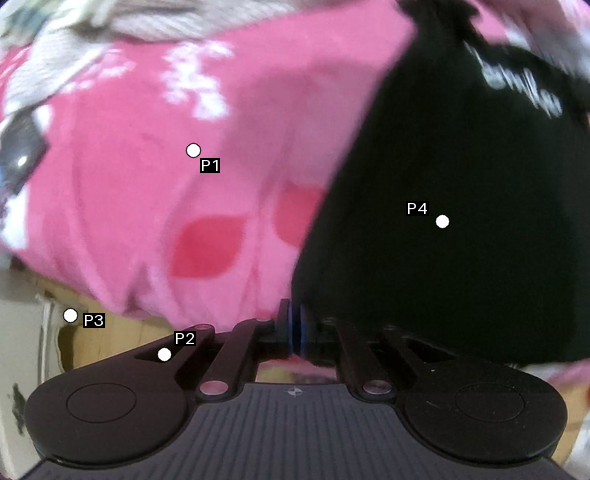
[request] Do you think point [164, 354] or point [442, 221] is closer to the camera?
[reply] point [164, 354]
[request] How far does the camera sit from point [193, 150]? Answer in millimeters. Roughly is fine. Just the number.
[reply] 191
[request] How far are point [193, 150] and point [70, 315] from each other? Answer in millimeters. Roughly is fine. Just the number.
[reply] 686
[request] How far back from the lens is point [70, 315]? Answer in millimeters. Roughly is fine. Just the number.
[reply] 561
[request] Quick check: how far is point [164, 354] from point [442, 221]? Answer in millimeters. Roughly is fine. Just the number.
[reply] 191
